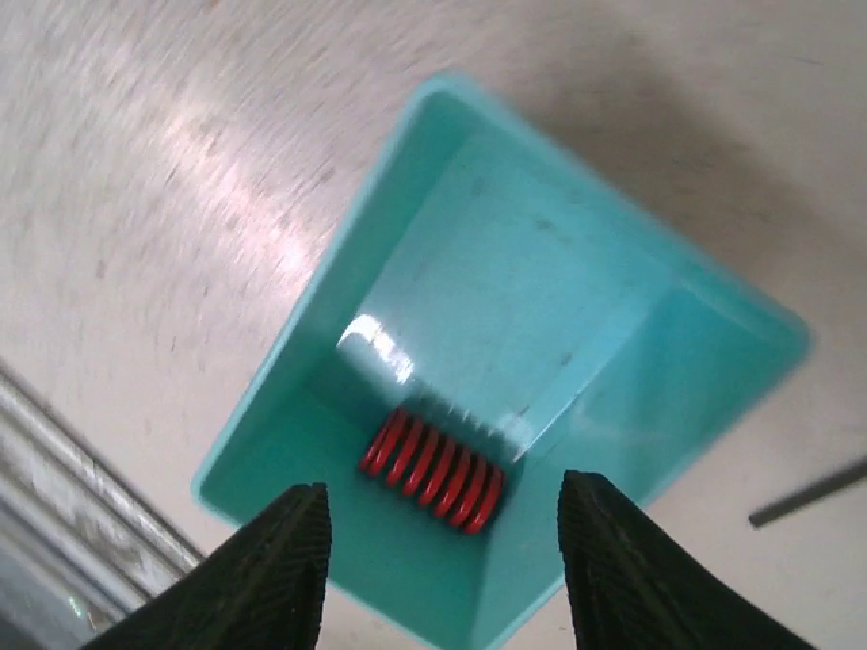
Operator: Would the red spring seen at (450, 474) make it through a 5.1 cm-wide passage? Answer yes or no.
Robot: yes
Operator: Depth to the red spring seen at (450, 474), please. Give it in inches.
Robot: 7.9 in
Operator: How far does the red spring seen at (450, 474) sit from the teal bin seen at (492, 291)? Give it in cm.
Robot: 7.1 cm
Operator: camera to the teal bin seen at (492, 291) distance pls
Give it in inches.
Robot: 7.7 in
